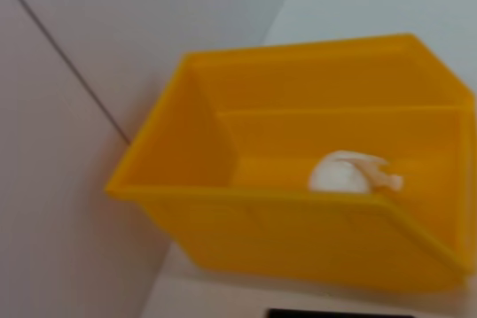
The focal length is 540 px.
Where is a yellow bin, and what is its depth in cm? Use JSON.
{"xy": [267, 239], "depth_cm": 34.2}
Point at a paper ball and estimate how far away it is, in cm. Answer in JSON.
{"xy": [350, 172], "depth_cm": 38.4}
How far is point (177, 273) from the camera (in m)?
0.42
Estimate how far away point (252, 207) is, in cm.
31.3
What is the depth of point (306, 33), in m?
0.60
